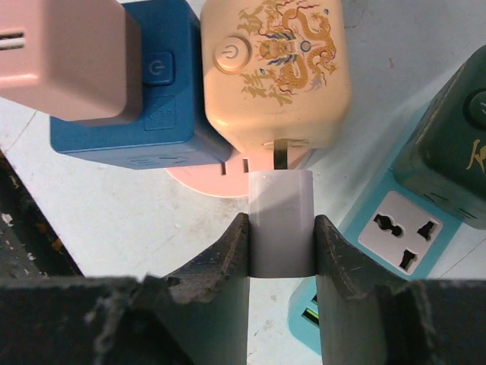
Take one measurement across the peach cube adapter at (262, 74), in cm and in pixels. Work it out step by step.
Physical size ≈ 5.5 cm
Edges: (204, 78), (349, 70)
Apparent size = √((349 - 204)² + (78 - 70)²) = 145 px
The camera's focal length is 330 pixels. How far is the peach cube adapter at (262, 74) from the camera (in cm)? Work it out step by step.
Depth = focal length × physical size / apparent size = 330 × 5.5 / 145 = 12.5 cm
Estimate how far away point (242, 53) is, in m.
0.12
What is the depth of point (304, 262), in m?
0.12
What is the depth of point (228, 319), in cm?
9.4
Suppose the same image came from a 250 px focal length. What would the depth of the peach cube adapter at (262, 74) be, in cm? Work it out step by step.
Depth = focal length × physical size / apparent size = 250 × 5.5 / 145 = 9.5 cm
